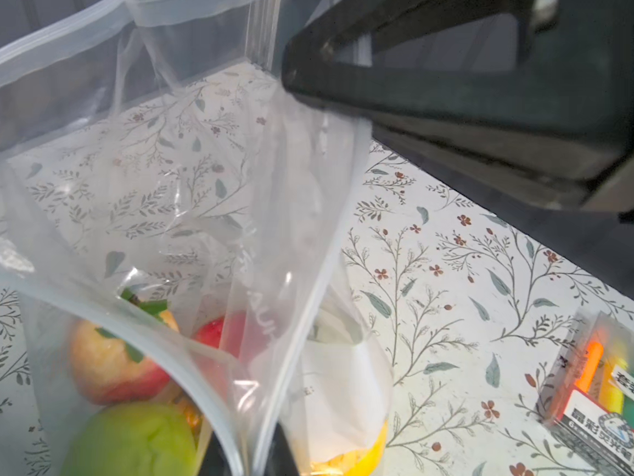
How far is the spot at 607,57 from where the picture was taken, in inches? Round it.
The spot at 607,57 sits about 3 inches away.
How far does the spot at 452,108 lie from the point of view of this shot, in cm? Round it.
Depth: 8 centimetres.
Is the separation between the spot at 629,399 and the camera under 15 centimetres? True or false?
False
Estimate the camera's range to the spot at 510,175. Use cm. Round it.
It's roughly 9 centimetres from the lens.
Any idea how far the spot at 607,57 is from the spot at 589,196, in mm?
Around 27 millimetres.
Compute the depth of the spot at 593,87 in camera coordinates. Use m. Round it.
Maybe 0.07 metres.
